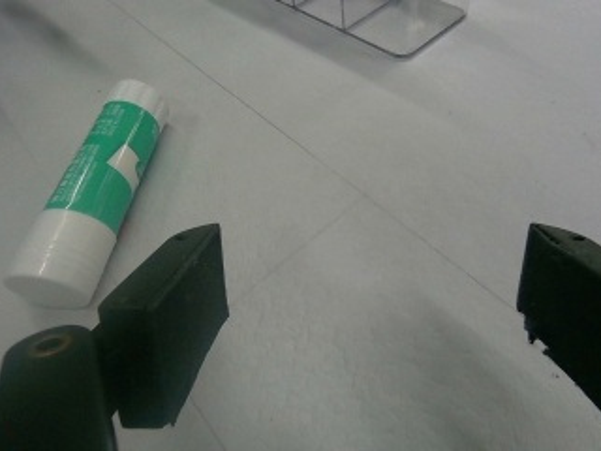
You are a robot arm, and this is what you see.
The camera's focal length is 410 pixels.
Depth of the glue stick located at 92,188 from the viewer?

15.3 centimeters.

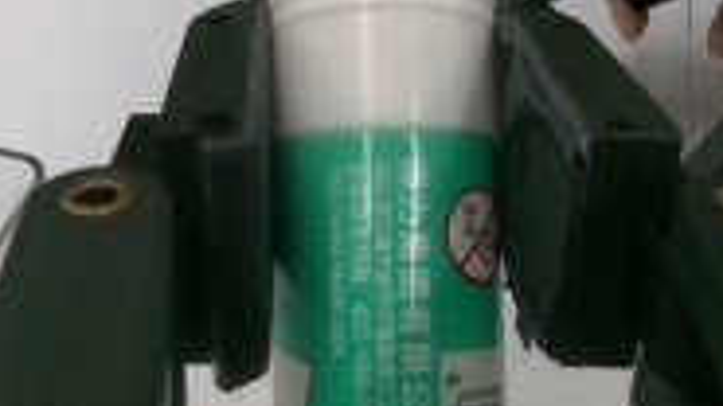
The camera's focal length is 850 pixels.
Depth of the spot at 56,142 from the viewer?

31.1 centimeters.

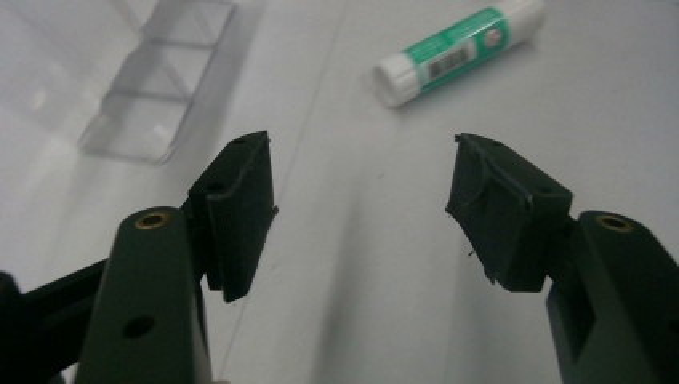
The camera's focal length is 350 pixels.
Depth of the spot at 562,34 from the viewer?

20.6 centimeters.

